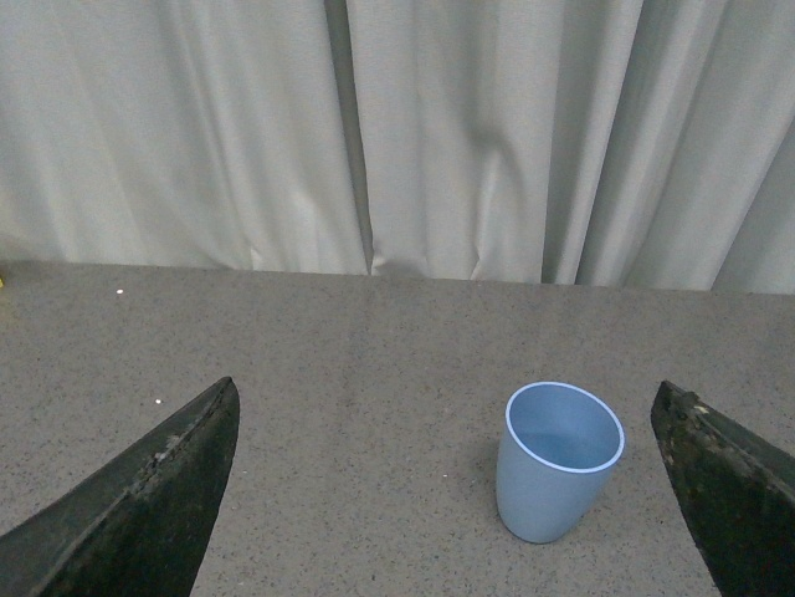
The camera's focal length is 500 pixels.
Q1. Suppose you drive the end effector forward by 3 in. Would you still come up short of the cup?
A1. Yes

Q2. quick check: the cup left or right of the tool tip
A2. right

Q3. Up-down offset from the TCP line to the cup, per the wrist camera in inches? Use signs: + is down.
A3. +8.4

